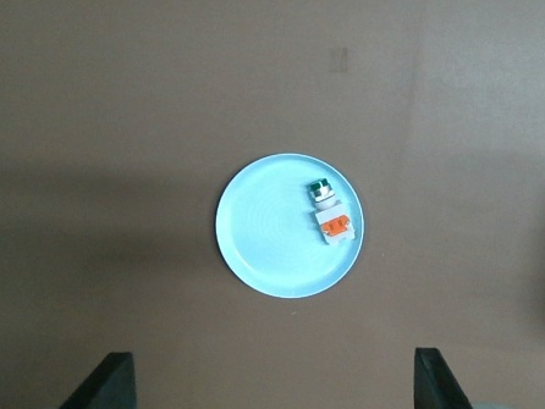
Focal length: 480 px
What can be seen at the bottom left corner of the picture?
A dark gripper finger

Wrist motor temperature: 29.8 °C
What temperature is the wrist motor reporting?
29.8 °C

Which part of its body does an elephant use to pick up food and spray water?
An elephant uses its trunk.

In this picture, how far from the camera is the spot near <267, 238> in metres?
0.608

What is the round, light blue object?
It looks like a shallow plate.

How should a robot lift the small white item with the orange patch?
Grip it gently by its sides and raise it slowly so it doesn't slip.

